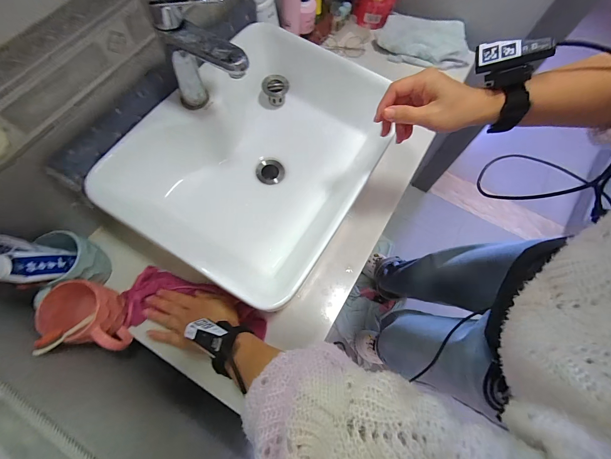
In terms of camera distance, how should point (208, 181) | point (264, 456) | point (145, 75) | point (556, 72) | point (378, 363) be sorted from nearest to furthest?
point (264, 456)
point (556, 72)
point (145, 75)
point (208, 181)
point (378, 363)

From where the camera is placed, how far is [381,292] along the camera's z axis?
3.722 feet

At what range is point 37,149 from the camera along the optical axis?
1.247ft

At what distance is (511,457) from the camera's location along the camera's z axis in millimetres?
142

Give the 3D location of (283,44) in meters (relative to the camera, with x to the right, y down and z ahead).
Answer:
(-0.044, -0.371, 0.563)

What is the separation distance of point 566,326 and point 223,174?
1.808 ft

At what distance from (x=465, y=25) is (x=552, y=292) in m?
0.80

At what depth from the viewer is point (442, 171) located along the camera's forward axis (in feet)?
4.24

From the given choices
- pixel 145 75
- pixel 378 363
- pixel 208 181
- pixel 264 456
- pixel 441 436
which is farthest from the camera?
pixel 378 363

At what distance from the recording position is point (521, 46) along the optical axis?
11.53 inches

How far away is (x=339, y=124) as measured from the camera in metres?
0.60

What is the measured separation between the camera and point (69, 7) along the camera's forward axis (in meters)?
0.33

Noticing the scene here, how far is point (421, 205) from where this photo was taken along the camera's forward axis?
1352mm

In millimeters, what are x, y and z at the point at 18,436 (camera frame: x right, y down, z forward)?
(-233, 168, 228)

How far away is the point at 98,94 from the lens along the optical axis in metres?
0.41

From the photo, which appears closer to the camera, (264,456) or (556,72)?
(264,456)

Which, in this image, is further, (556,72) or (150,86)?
(150,86)

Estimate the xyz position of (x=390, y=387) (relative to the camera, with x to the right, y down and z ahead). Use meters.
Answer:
(0.068, 0.127, 0.226)

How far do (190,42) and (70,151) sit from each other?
0.23 m

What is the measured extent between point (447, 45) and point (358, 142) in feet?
1.28

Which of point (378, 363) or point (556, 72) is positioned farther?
point (378, 363)

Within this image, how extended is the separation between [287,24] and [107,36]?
41.9 centimetres

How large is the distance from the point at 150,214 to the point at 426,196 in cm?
122.9
